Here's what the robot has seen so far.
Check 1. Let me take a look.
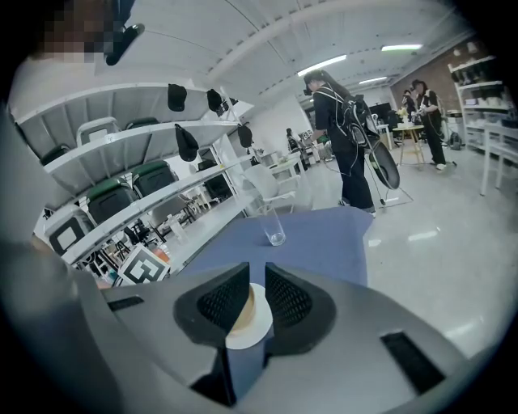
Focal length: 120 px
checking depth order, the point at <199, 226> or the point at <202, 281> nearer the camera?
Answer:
The point at <202, 281>.
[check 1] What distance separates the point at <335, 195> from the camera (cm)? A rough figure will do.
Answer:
Around 177 cm.
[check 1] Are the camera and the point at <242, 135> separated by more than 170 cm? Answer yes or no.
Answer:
No.
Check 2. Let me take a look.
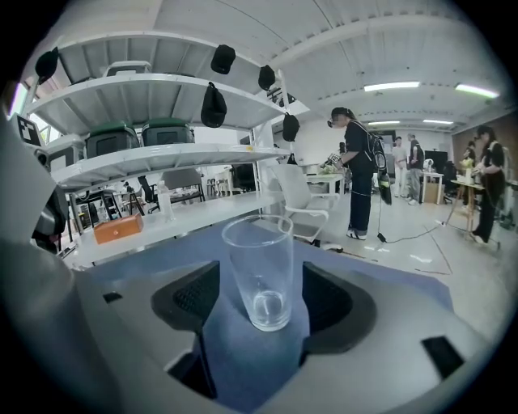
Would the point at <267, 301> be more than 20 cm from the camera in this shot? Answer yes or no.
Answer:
No.
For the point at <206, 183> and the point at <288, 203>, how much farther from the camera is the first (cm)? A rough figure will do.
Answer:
Around 391 cm.
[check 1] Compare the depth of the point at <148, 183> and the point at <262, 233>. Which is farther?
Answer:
The point at <148, 183>.
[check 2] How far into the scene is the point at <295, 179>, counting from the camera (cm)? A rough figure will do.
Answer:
Around 104 cm.
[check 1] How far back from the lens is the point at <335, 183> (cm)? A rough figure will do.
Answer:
Around 214 cm.
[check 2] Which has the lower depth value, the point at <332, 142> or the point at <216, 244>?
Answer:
The point at <216, 244>.
